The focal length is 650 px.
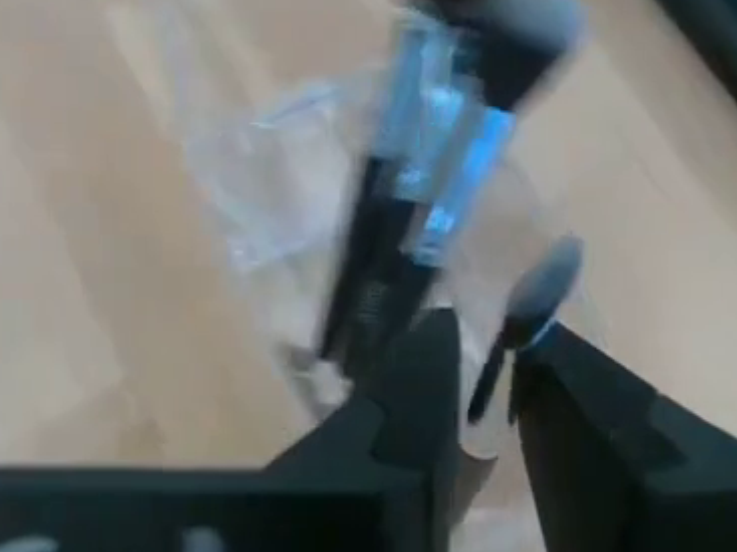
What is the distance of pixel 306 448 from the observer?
0.07 meters

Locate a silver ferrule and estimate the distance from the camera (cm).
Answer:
[450, 123], 14.8 cm

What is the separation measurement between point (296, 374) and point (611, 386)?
151mm

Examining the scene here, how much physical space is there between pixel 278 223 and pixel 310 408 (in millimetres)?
63

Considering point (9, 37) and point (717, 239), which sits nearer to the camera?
point (717, 239)

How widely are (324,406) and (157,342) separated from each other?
0.06 metres

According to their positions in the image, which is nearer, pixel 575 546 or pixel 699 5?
pixel 575 546

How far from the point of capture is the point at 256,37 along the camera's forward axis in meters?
0.24

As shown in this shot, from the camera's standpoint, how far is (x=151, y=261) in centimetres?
22.7

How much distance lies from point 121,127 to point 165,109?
17 millimetres

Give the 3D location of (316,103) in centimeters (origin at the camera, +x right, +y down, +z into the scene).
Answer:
(-1.9, -6.3, 23.7)

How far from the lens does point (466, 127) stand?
5.69 inches

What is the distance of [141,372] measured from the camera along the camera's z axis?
0.22m

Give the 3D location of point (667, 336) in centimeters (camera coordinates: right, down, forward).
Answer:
(10.0, 2.0, 21.2)

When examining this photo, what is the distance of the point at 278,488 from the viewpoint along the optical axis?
3.6 centimetres

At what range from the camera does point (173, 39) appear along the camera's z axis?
0.807 feet

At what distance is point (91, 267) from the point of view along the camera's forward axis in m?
0.23

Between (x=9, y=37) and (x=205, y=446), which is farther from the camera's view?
(x=9, y=37)
